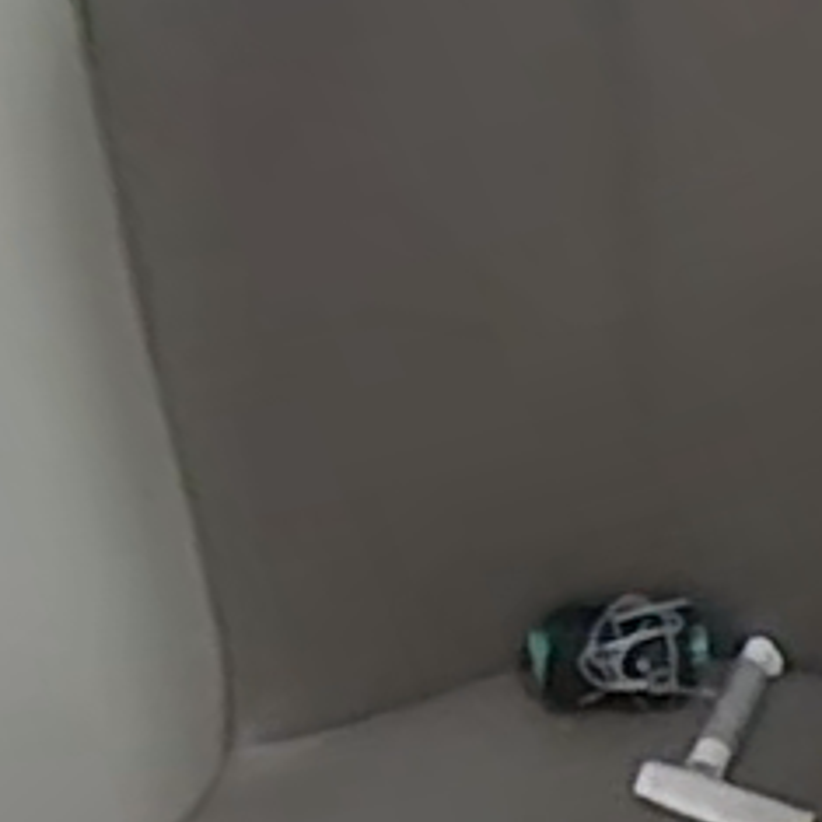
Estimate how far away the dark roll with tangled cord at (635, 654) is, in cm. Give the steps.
Opposite edges: (518, 661), (727, 649)
Actual size ≈ 6.7 cm
Size in the image = √((727 - 518)² + (661 - 649)²) = 209 px
Focal length ≈ 2010 px
Distance from the camera = focal length · actual size / size in the image = 2010 · 6.7 / 209 = 64.4 cm
